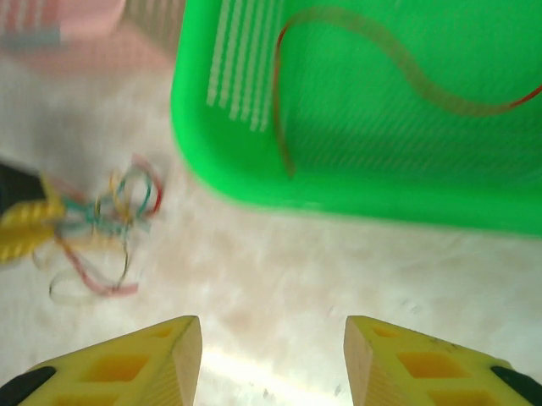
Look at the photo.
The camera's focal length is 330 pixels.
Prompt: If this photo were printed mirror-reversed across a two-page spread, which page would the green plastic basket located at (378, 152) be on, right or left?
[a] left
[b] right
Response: a

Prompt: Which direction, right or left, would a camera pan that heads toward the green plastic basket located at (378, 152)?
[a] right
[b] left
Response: a

